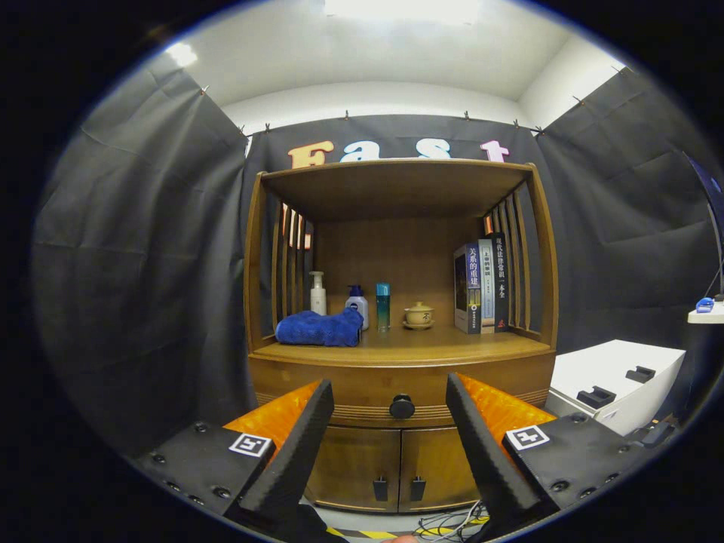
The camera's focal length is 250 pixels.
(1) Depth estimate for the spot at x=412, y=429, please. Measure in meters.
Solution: Around 0.353 m.
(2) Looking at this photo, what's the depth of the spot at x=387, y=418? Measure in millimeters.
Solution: Around 364 mm.
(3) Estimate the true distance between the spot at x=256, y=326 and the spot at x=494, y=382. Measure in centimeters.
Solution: Around 46.8 cm.
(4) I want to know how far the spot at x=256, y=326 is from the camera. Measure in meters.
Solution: Around 0.454 m.
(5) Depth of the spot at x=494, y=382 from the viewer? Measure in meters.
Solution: Around 0.349 m.
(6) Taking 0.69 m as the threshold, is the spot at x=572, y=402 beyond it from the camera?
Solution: No.
